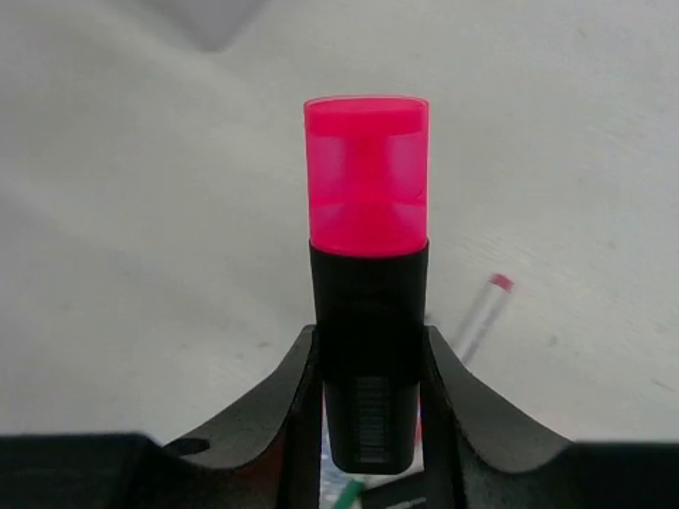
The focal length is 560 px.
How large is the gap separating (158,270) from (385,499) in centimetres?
19.5

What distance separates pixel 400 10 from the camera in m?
0.349

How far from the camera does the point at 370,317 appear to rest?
0.132 metres

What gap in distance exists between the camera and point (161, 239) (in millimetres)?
364

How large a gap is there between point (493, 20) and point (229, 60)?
6.64 inches

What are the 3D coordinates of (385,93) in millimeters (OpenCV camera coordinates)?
(28, -100, 345)

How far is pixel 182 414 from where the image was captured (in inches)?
13.71

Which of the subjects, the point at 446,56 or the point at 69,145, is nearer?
the point at 446,56

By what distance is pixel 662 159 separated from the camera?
307 mm

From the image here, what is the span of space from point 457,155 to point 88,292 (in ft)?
0.817

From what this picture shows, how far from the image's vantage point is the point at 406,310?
13.3 centimetres

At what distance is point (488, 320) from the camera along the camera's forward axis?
1.039ft

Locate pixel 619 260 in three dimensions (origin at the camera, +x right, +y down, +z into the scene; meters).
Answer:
(0.159, 0.004, 0.306)

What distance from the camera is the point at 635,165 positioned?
310 millimetres

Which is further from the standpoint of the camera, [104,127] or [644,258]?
[104,127]

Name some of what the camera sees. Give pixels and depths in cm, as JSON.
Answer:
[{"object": "pink highlighter", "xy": [366, 194], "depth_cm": 11.9}]

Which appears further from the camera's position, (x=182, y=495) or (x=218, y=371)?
(x=218, y=371)

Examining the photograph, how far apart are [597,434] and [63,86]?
43.0cm
